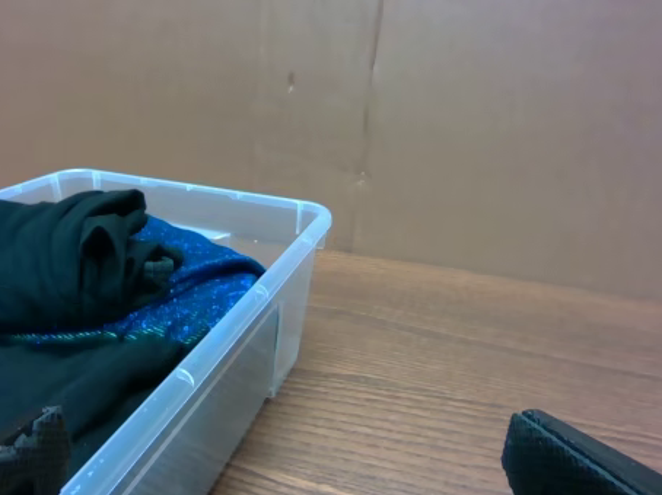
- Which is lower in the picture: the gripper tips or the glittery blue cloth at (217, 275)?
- The gripper tips.
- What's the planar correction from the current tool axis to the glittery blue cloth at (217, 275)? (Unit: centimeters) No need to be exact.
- Left by 5 centimeters; down by 7 centimeters.
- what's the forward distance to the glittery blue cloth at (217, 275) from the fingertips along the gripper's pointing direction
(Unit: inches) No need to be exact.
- 8 inches.
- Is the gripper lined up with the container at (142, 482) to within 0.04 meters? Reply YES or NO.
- NO.
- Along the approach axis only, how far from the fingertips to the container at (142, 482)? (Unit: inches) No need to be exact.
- 2 inches.
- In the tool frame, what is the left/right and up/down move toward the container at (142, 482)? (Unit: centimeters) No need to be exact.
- Left by 6 centimeters; down by 8 centimeters.
